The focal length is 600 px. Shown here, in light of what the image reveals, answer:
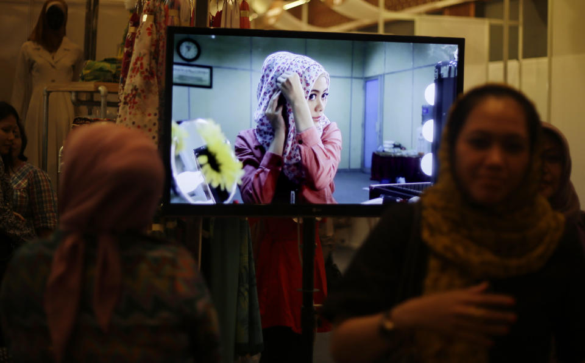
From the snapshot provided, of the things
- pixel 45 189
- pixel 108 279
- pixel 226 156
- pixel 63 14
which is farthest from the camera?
pixel 63 14

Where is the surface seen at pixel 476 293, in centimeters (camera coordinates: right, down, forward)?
(35, 21, 114)

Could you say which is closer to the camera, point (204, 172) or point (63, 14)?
point (204, 172)

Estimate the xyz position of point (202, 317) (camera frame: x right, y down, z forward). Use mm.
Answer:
(-186, 281, 1244)

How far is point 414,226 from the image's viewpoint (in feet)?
4.13

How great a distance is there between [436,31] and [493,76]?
81 centimetres

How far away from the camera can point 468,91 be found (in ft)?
4.27

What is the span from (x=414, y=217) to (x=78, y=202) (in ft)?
2.30

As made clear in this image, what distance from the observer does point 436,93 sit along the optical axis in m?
2.76

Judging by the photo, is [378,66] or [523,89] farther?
[523,89]

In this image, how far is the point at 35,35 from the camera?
5062 millimetres

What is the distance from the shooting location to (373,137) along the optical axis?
2711 millimetres

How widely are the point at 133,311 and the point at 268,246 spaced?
1998 mm

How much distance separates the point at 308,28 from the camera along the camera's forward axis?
260 inches

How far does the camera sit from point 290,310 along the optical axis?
125 inches

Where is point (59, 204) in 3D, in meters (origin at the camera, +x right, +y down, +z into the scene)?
(-0.53, 0.05, 1.37)

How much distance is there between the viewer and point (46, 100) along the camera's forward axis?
403 centimetres

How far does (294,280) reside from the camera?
3.19 m

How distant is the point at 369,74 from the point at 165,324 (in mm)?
1780

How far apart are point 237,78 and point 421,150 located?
36.0 inches

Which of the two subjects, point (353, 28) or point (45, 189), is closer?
point (45, 189)

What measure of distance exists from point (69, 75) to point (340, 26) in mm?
3026

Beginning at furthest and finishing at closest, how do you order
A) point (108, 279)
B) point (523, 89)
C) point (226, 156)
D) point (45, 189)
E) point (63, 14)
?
point (523, 89), point (63, 14), point (45, 189), point (226, 156), point (108, 279)
